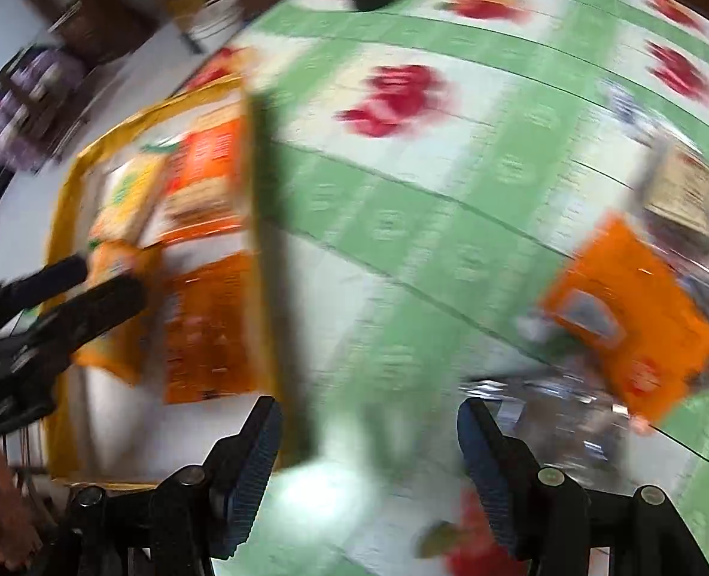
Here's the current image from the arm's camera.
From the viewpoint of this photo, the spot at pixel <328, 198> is 0.22 m away.
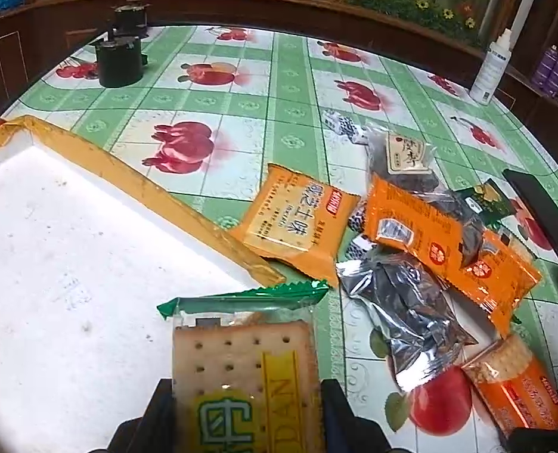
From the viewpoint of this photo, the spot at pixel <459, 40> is 1.21 m away.
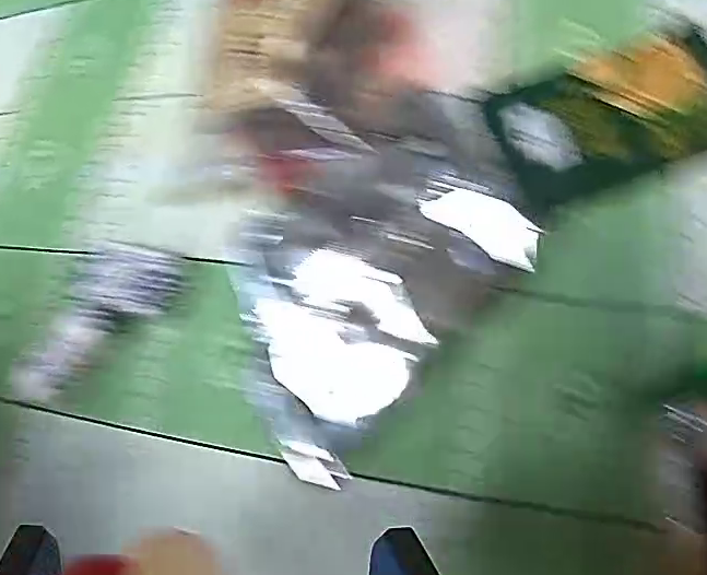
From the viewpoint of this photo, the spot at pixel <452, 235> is 0.17 m away.
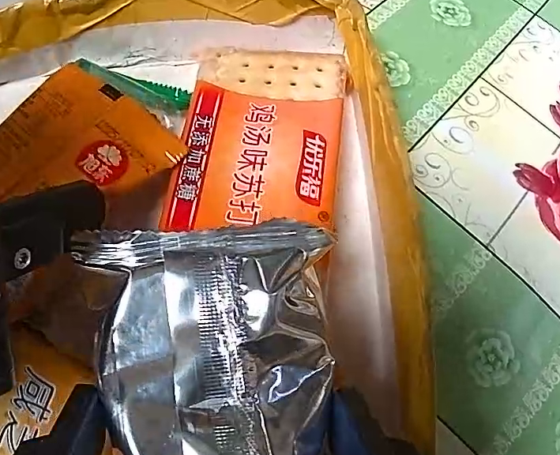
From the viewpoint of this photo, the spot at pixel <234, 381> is 0.10 m away.
